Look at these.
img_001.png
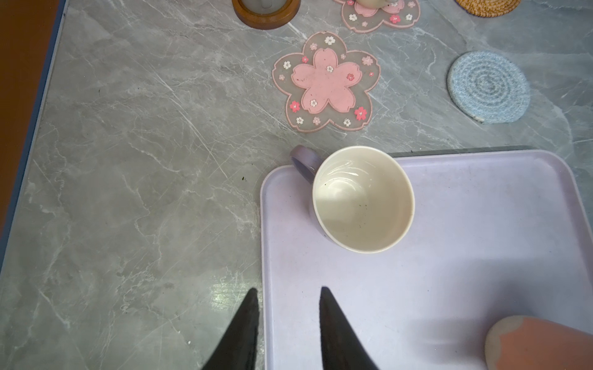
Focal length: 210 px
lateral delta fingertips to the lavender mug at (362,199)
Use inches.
right: 3.6 inches
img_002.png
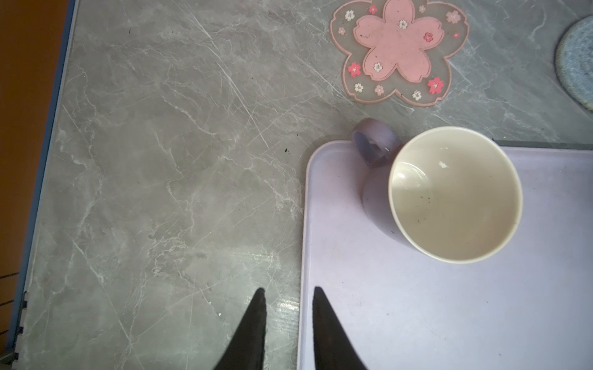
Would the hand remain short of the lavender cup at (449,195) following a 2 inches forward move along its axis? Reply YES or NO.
YES
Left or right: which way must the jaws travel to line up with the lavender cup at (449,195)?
right
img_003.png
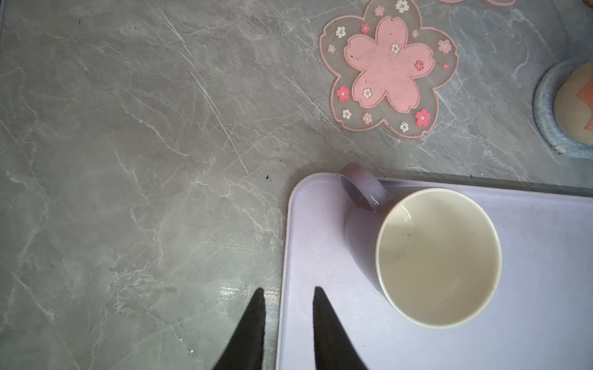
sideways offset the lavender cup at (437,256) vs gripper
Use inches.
right: 5.2 inches
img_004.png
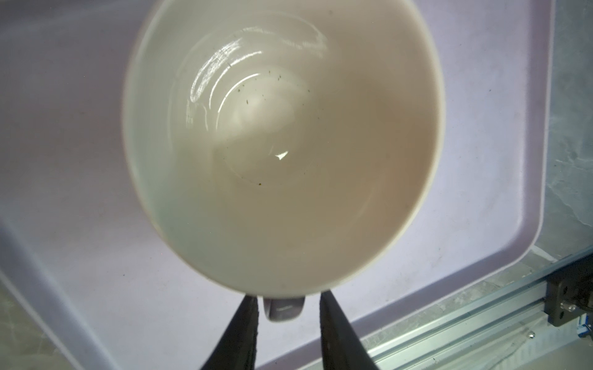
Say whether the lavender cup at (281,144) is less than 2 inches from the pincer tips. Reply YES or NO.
NO
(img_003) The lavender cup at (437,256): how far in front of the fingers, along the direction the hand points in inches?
about 2.9 inches
